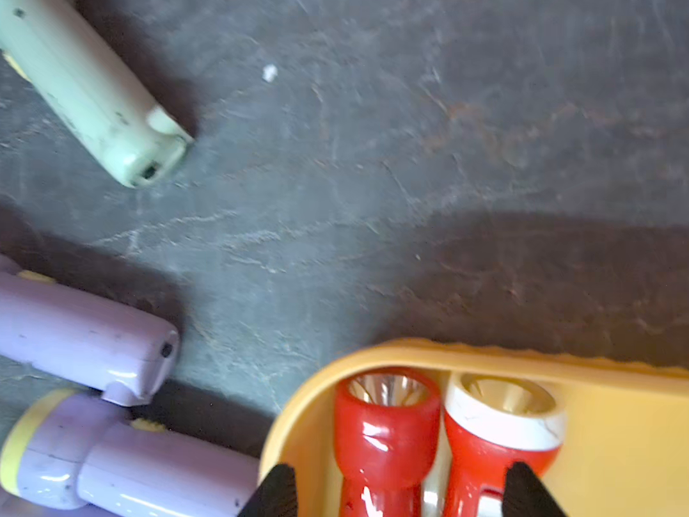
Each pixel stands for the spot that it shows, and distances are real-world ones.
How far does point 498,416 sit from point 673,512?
11.0cm

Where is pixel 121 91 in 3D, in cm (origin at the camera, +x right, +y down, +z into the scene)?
(-9.6, -6.8, 20.1)

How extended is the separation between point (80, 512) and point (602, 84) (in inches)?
11.90

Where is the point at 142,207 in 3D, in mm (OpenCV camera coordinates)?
(-102, -25, 236)

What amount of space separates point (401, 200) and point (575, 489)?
0.489 feet

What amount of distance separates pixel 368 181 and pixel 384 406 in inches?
3.84

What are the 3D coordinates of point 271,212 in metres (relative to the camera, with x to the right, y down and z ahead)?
(-0.035, -0.022, 0.220)

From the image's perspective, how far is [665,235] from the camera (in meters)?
0.179

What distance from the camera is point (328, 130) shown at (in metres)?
0.212

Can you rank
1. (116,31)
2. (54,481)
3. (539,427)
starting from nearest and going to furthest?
(539,427), (54,481), (116,31)

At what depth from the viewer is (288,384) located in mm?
222

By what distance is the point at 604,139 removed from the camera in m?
0.183

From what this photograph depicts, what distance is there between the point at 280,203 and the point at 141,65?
99 mm

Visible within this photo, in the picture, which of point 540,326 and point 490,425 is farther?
point 540,326

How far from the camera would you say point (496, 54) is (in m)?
0.192

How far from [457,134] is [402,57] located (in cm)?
4.3

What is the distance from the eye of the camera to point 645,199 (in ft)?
0.591

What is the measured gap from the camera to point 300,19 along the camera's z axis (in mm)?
213

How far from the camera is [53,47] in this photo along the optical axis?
20.0cm

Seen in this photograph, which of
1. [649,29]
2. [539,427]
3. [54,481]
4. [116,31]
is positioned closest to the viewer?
[539,427]

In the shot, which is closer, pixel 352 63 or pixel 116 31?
pixel 352 63

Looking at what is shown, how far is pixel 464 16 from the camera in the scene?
0.195 m

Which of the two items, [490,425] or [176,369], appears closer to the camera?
[490,425]
